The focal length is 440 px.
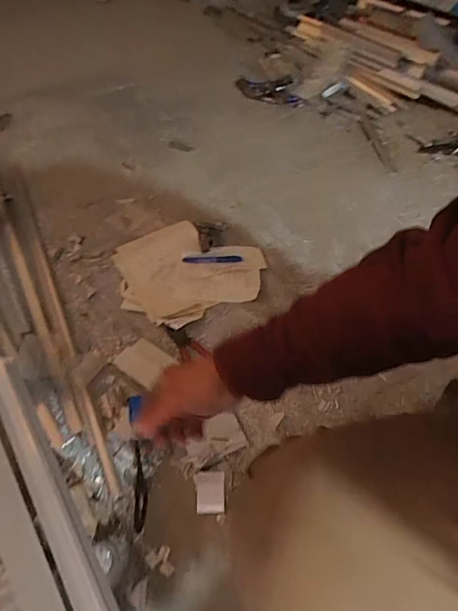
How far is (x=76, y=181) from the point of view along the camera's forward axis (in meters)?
1.275

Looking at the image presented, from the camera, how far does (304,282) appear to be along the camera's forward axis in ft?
3.204

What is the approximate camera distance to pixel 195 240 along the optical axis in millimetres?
1025

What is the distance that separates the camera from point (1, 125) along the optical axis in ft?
4.890

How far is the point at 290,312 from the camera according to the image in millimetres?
445

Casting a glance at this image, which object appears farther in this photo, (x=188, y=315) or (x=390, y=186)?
(x=390, y=186)

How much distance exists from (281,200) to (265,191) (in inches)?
2.10

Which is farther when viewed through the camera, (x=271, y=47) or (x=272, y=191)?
(x=271, y=47)

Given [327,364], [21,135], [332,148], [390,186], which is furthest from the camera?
[21,135]

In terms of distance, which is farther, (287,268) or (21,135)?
(21,135)

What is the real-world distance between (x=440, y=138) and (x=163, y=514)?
4.049ft

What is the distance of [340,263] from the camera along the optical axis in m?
1.004

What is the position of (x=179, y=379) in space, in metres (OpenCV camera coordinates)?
(-0.054, 0.080, 0.473)

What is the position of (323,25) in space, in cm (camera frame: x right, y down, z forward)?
(38.2, -112.8, 175.8)

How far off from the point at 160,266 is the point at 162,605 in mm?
638

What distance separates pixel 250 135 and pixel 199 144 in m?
0.162

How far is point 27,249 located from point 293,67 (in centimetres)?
120.0

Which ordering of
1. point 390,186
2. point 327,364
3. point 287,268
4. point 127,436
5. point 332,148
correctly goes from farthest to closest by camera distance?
point 332,148 > point 390,186 > point 287,268 > point 127,436 > point 327,364

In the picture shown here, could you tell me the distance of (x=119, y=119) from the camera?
4.624 feet

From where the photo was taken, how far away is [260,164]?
122.6 cm

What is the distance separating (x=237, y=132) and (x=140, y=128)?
0.349 meters

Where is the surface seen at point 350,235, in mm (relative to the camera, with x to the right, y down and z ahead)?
(296, -172, 1069)

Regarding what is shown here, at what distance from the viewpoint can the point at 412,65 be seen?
4.718 feet
